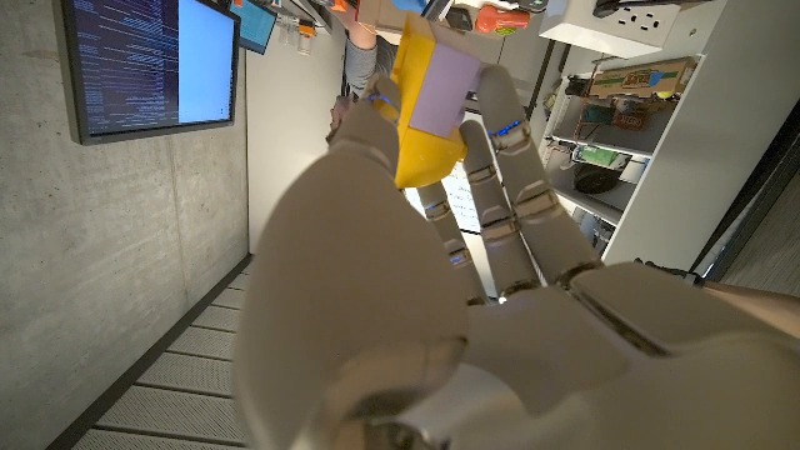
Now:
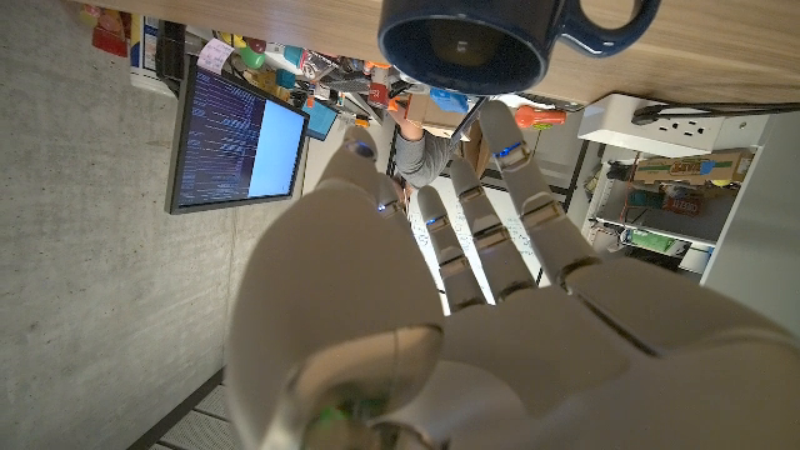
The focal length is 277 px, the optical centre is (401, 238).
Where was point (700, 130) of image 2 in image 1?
[655, 24]
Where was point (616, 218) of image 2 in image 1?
[570, 135]
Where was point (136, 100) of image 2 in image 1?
out of view
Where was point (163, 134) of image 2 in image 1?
[43, 41]
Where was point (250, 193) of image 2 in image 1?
[181, 118]
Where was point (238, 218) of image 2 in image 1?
[174, 151]
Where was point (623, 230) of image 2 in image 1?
[575, 147]
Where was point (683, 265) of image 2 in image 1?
[622, 177]
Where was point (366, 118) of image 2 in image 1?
[312, 24]
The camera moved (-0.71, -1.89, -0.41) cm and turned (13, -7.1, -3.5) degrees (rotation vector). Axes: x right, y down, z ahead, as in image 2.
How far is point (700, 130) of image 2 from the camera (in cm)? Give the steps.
In image 1: (655, 24)
Lens distortion: small, but non-square pixels can throw off triangulation
Depth by eye: about 35.1 cm
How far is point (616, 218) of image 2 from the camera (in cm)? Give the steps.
In image 1: (570, 135)
Lens distortion: small, but non-square pixels can throw off triangulation
Depth by eye: about 183.5 cm
